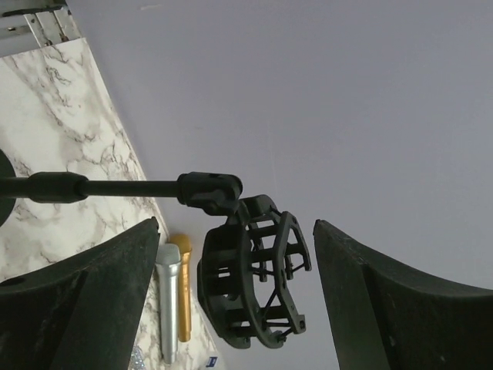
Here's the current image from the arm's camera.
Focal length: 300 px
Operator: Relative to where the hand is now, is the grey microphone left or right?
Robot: left
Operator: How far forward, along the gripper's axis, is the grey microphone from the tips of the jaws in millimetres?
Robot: 174 mm
